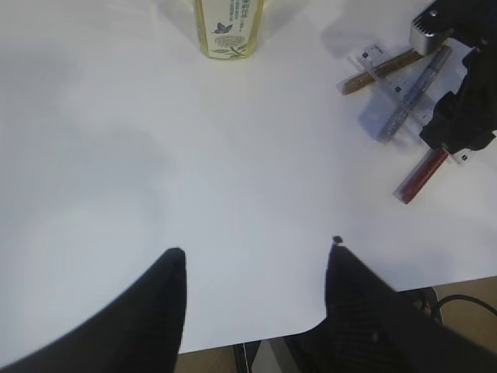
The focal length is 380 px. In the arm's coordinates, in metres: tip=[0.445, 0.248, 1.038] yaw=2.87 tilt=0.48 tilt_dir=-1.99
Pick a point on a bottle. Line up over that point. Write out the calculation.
Bottle: at (228, 23)
Where the gripper would land: (230, 232)
Error right in the picture ≈ -0.007 m
Error up in the picture ≈ 0.181 m
Picture right, in the arm's axes = (cos(yaw), sin(yaw)) = (cos(2.87), sin(2.87)) = (-0.963, 0.268)
Picture up, in the arm's axes = (-sin(yaw), cos(yaw)) = (-0.268, -0.963)
Move = error right · picture right + error up · picture up = -0.007 · (-0.963, 0.268) + 0.181 · (-0.268, -0.963) = (-0.042, -0.176) m
Target = tip + move = (0.445, 0.248) + (-0.042, -0.176) = (0.403, 0.072) m
Distance to move = √((-0.042)² + (-0.176)²) = 0.181 m
Already lined up (within 0.02 m)? 0.181 ≥ 0.02, so no
